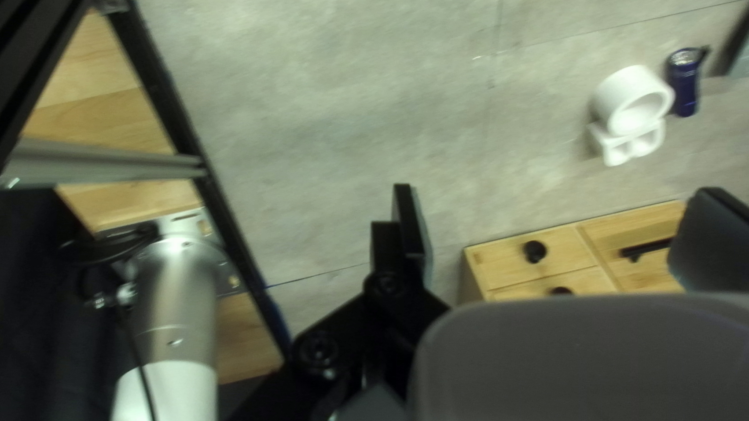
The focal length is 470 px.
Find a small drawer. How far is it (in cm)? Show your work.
Pixel: (500, 265)
Edges: (470, 270), (585, 244)
Apparent size = sqrt((585 - 470)^2 + (270 - 244)^2) = 118 px
Actual size: about 16.8 cm
Distance from the camera = focal length * actual size / apparent size = 470 * 16.8 / 118 = 66.9 cm
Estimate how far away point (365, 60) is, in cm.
44.7
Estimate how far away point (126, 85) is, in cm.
42.4
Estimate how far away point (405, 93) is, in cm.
48.1
